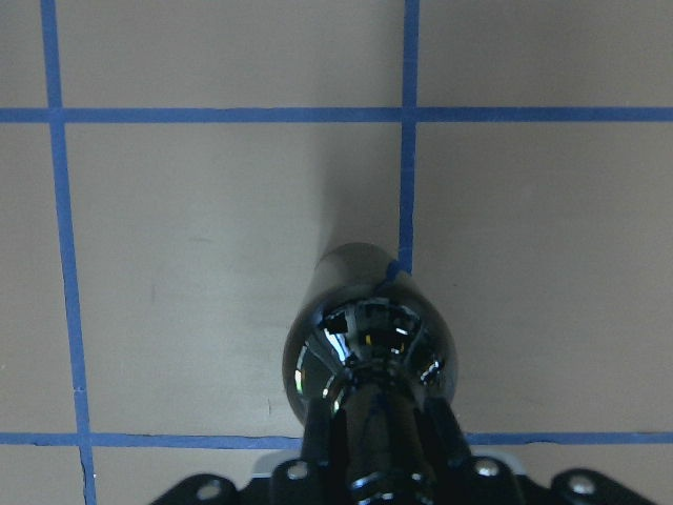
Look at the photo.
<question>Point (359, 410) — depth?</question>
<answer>152 mm</answer>
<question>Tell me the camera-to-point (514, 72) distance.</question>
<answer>327 mm</answer>
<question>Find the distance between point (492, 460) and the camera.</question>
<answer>115 mm</answer>
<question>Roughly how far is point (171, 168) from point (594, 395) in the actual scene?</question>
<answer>351 mm</answer>
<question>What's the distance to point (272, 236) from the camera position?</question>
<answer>345 mm</answer>
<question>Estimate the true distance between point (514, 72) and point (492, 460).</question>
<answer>284 mm</answer>
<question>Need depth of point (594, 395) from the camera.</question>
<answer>366 mm</answer>
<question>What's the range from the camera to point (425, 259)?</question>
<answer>348 mm</answer>
